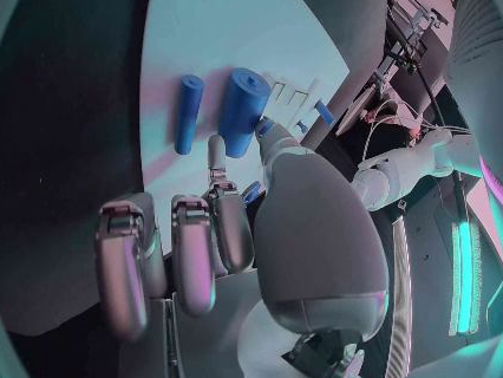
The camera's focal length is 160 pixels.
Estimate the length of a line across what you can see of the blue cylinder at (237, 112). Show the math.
Actual size ≈ 2.9 cm
Edges: (224, 109), (259, 118)
Size in pixels = √((259 - 224)² + (118 - 109)²) = 36 px
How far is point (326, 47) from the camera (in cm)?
17.8
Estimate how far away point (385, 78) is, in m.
0.991
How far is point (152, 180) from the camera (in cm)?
13.2
